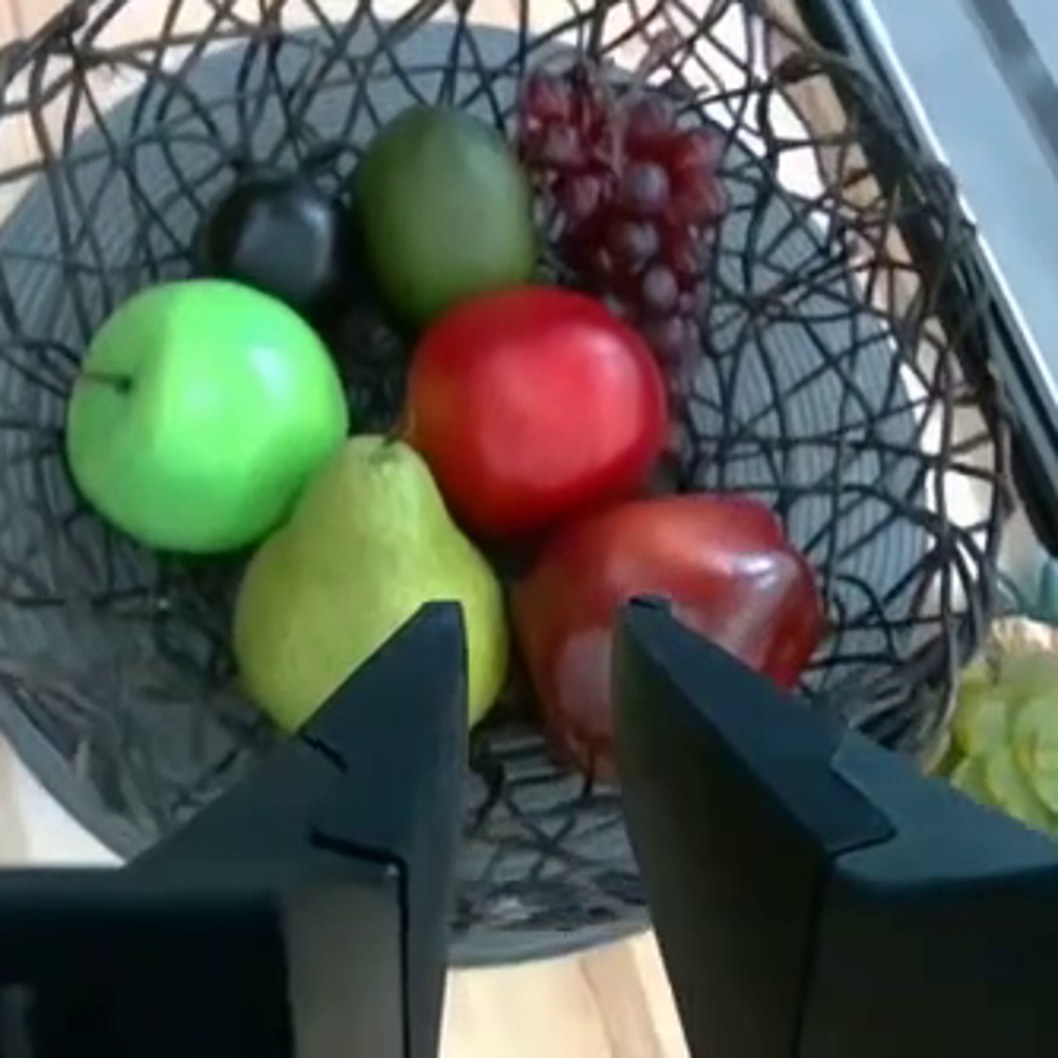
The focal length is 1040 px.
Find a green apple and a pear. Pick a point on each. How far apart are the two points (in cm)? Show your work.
Green apple: at (204, 407), depth: about 28.1 cm
Pear: at (365, 555), depth: about 27.4 cm
Difference in the image plane: about 6.0 cm
Depth difference = 28.1 - 27.4 = 0.7 cm
Distance = sqrt(difference in the image plane^2 + depth difference^2) = sqrt(6.0^2 + 0.7^2) = 6.0 cm
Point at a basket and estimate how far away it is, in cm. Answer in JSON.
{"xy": [175, 118], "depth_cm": 35.3}
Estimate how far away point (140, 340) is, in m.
0.29
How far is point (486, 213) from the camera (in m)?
0.34
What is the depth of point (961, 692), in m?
0.31
